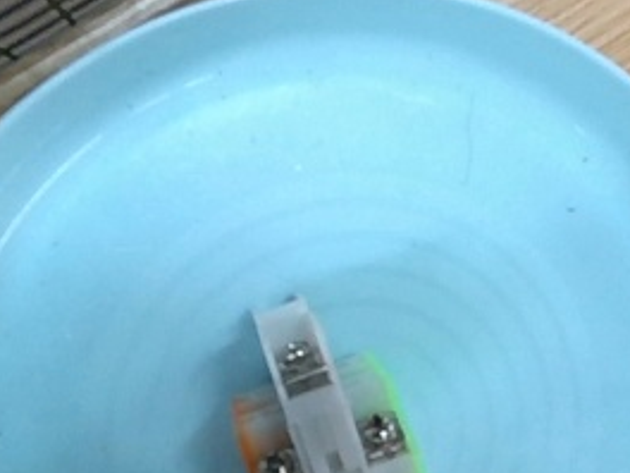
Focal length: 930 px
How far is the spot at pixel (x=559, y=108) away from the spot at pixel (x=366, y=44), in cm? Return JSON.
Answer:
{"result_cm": 4.4}
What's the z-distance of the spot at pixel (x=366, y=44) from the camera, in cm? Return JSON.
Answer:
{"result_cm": 18.8}
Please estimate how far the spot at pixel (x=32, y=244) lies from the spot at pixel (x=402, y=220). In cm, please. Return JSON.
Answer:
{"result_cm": 7.3}
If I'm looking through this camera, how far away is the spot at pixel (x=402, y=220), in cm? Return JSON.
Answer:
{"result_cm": 19.6}
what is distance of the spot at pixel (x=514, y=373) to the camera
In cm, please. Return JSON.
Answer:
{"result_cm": 20.3}
